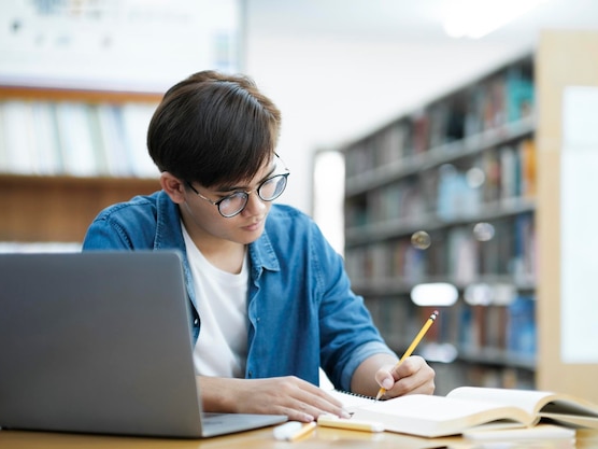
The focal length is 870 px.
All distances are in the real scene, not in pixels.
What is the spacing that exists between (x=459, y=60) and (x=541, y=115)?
164 inches

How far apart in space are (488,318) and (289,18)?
11.7 feet

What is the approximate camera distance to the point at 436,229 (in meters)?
5.64

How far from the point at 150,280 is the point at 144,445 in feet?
0.65

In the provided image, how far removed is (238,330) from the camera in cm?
167

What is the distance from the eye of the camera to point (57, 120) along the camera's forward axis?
2759 mm

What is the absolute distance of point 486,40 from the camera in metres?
7.95

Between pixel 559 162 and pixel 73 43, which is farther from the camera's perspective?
pixel 559 162

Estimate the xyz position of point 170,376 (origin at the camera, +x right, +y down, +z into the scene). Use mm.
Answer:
(-150, 177, 1016)

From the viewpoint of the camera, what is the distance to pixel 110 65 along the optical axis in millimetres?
2737

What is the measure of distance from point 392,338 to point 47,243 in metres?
3.89

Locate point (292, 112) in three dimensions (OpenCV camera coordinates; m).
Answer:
(-0.06, -1.00, 7.78)

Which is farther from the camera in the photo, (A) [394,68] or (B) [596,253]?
(A) [394,68]

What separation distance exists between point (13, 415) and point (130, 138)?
1.70m

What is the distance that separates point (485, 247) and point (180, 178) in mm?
3504

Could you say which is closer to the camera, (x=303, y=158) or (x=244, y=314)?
(x=244, y=314)

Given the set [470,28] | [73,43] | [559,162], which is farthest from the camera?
[470,28]

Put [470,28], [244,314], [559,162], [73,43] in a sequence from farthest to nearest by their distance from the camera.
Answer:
[470,28] > [559,162] > [73,43] > [244,314]

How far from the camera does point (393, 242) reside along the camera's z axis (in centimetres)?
647

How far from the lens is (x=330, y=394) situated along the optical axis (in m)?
1.31

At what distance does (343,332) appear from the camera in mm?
1751

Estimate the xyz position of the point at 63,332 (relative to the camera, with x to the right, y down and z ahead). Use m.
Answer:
(-0.28, 0.13, 1.05)

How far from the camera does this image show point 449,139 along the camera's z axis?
17.5ft
